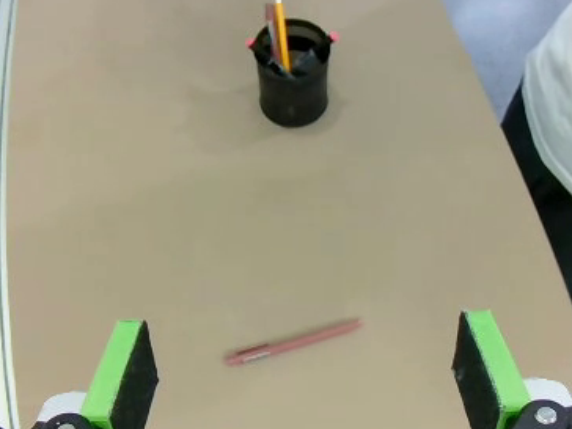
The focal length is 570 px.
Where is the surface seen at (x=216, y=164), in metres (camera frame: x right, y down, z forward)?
(-0.079, -0.056, 0.643)

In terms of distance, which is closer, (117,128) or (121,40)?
(117,128)

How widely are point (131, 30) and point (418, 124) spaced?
39.9cm

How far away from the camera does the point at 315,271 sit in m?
0.59

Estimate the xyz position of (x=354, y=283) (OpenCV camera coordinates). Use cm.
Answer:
(7.0, 7.2, 58.6)

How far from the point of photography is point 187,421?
53.6 centimetres

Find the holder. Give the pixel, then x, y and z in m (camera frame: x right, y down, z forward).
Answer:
(294, 84), at (0.009, -0.136, 0.586)

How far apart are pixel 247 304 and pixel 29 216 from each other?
10.94 inches

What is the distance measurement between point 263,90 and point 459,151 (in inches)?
9.35

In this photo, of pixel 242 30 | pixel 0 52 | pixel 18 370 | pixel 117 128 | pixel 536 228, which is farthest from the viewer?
pixel 0 52

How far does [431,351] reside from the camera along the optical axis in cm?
55.6

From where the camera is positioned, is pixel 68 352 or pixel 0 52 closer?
pixel 68 352

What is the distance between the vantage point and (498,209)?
612mm

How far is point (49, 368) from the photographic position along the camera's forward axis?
1.827ft

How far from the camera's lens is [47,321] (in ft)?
1.89

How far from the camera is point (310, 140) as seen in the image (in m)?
0.65

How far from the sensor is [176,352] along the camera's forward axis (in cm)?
56.3

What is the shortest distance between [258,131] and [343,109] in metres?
0.10
